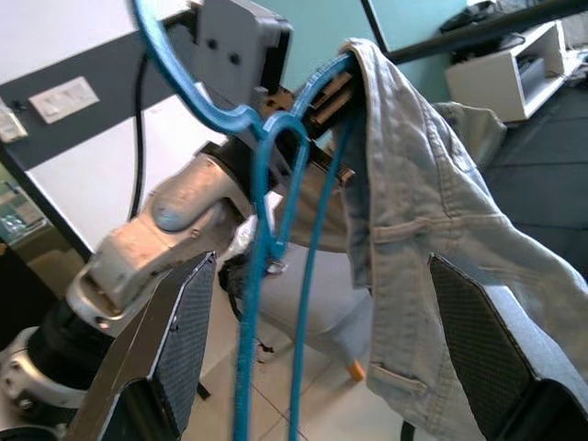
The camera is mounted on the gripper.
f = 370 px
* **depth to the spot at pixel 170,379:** 73 millimeters.
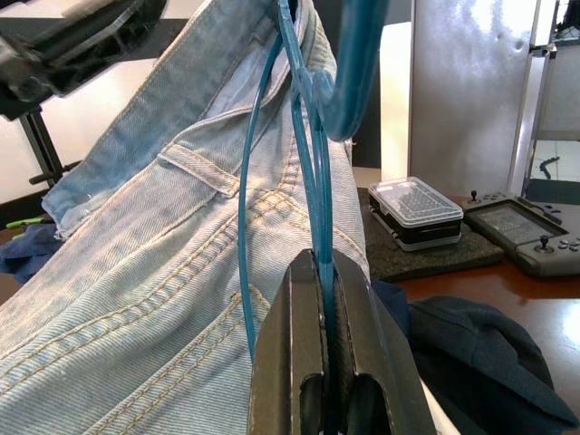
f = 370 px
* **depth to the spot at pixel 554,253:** 416 millimeters.
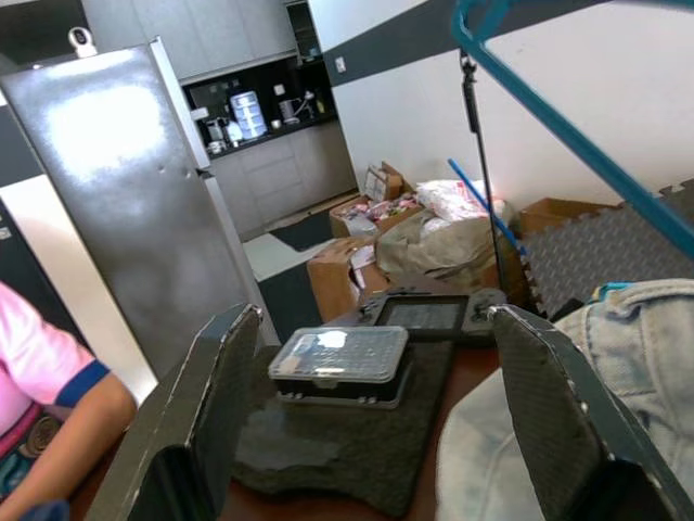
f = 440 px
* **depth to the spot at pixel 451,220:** 1660 millimeters.
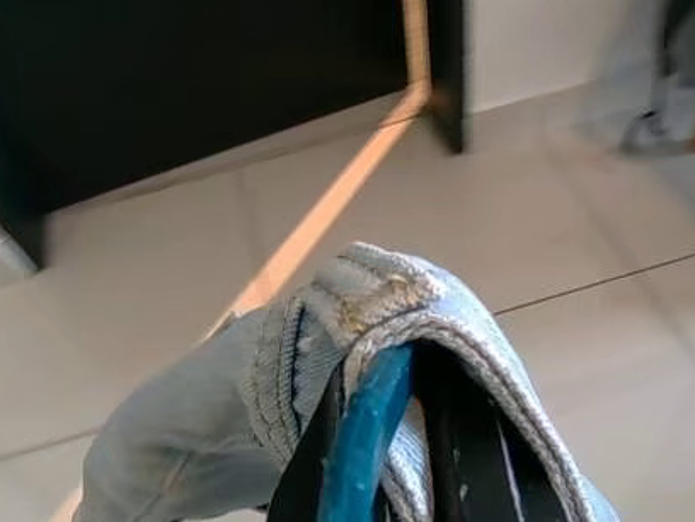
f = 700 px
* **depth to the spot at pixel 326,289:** 100 millimeters.
